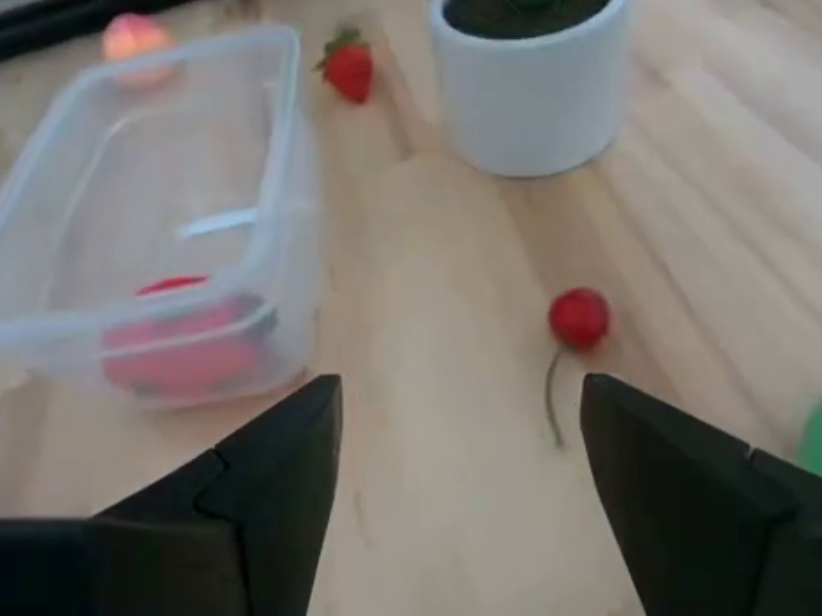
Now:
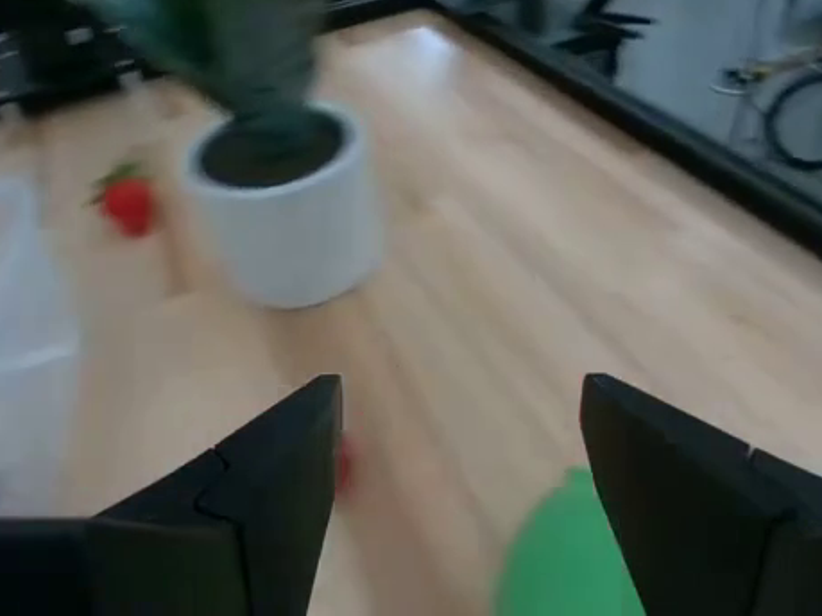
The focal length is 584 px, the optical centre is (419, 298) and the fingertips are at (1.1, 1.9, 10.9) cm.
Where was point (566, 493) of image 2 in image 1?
out of view
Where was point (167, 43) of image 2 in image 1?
out of view
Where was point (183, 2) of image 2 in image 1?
out of view
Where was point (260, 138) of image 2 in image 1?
out of view
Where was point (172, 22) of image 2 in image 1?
out of view
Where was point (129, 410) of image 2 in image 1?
[372, 264]
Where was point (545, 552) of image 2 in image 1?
out of view
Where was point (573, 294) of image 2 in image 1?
out of view
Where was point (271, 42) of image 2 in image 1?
out of view
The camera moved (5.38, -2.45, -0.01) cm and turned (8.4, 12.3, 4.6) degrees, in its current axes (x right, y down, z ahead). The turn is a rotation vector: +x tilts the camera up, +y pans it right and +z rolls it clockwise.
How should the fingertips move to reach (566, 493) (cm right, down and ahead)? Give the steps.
In image 1: out of view, so can't triangulate
Estimated depth ~ 19.2 cm
Right of the camera = (x - centre x) * depth / focal length = (566 - 419) * 19.2 / 584 = 4.8 cm
Down from the camera = (y - centre y) * depth / focal length = (493 - 298) * 19.2 / 584 = 6.4 cm
From the fingertips = (right, down, depth) - fingertips = (4.8, 6.4, 19.2) - (1.1, 1.9, 10.9) = (3.7, 4.5, 8.3) cm
Between the fingers? no
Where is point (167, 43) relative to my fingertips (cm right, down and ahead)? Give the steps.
In image 1: out of view, so can't triangulate
Estimated depth ~ 22.6 cm
Right of the camera ~ -9.9 cm
Down from the camera ~ -10.0 cm
From the fingertips = (right, down, depth) - fingertips = (-9.9, -10.0, 22.6) - (1.1, 1.9, 10.9) = (-11.0, -11.9, 11.7) cm
Between the fingers? no
